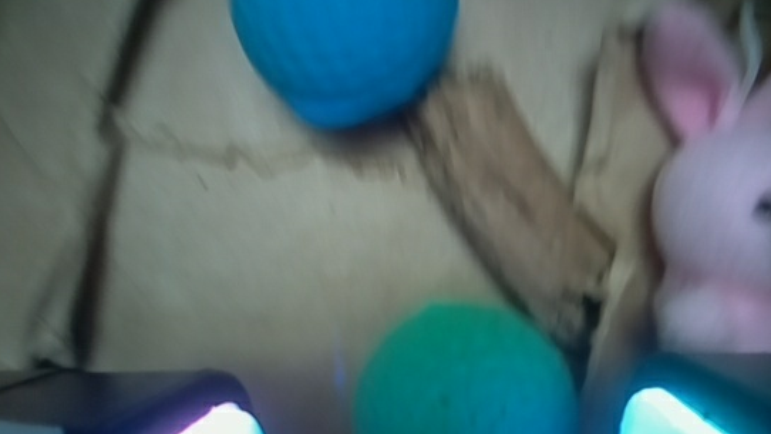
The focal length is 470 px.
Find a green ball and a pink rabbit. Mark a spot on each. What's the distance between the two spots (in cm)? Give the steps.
Green ball: pixel (465, 404), depth ~ 7.1 cm
Pink rabbit: pixel (770, 229), depth ~ 7.3 cm
Offset in the image plane ~ 5.7 cm
Depth offset = 7.3 - 7.1 = 0.2 cm
Distance = sqrt(offset in the image plane**2 + depth offset**2) = sqrt(5.7**2 + 0.2**2) = 5.7 cm
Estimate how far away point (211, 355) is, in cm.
10.0
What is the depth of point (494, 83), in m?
0.089
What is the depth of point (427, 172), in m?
0.098
